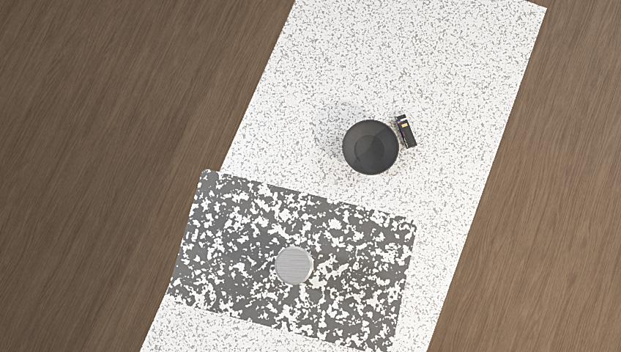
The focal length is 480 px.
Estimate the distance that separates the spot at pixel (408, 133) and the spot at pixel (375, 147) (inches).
2.9 inches
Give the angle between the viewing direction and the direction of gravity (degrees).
10°
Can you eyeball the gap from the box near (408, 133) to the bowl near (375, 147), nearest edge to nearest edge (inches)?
0.9 inches
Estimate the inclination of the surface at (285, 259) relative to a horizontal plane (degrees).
0°
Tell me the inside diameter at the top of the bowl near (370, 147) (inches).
4.3 inches
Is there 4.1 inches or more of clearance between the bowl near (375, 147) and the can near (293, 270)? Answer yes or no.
yes
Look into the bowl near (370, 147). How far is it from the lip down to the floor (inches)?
1.0 inches
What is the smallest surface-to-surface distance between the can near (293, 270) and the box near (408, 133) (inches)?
11.4 inches
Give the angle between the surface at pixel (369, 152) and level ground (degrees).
0°
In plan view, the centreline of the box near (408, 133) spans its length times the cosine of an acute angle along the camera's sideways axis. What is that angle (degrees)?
71°
